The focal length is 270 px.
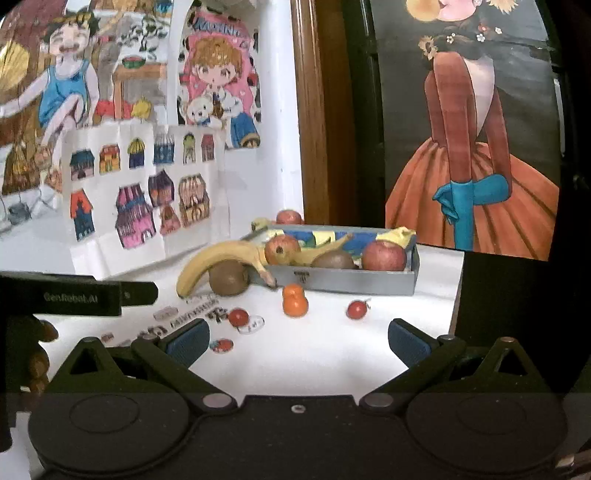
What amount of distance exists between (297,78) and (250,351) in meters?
0.692

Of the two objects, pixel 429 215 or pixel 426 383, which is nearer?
pixel 426 383

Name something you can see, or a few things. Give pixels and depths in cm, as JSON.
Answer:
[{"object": "white counter", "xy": [332, 355], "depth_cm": 28.1}]

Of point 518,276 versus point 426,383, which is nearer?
point 426,383

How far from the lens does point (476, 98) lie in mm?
593

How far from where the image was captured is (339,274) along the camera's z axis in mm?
388

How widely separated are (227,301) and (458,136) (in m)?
0.770

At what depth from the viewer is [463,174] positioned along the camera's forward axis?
2.299 ft

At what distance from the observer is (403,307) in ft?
1.144

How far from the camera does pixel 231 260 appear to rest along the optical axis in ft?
1.407

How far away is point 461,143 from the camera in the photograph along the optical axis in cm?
67.2

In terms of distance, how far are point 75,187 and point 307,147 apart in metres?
0.570

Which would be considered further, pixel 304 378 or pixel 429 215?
pixel 429 215

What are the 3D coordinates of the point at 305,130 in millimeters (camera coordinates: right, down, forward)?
(19, -334, 694)

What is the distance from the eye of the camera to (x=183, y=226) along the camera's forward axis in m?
0.517

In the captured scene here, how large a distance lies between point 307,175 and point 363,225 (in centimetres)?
30.4

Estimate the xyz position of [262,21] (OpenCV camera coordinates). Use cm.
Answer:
(-10.4, -66.4, 57.3)

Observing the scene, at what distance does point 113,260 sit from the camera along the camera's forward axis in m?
0.400
